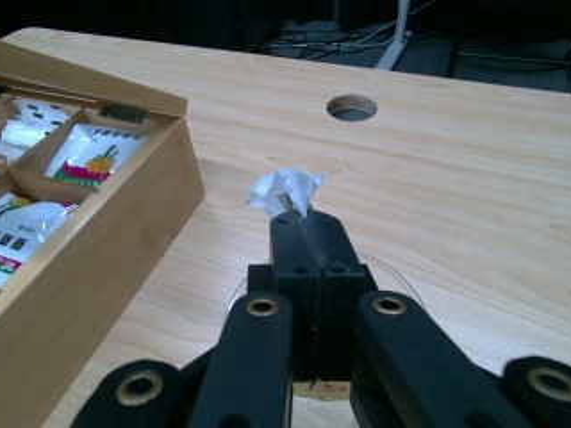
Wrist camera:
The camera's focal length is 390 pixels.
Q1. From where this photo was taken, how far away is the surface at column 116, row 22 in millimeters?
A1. It's 1399 millimeters away.

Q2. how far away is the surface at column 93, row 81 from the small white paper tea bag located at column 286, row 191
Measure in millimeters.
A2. Straight line: 114 millimeters.

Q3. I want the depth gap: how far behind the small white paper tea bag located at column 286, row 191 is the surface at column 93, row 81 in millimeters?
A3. By about 39 millimeters.

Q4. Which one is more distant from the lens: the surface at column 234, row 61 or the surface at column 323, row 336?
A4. The surface at column 234, row 61 is further.

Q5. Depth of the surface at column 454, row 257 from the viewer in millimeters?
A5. It's 262 millimeters away.

